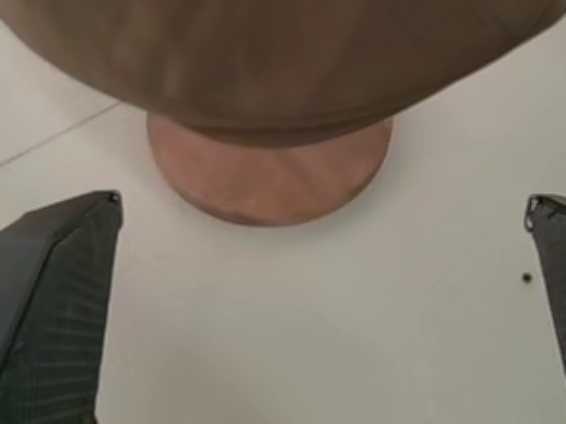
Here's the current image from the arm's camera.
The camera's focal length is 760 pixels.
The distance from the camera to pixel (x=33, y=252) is seventy-five millimetres.
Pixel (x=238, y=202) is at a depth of four hundred two millimetres.
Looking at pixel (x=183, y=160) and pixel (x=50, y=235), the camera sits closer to pixel (x=50, y=235).
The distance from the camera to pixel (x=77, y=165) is four hundred twenty millimetres.
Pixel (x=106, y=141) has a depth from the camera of four hundred twenty-nine millimetres.
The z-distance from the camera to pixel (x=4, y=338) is sixty-five millimetres.
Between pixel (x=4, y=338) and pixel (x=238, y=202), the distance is three hundred thirty-eight millimetres.
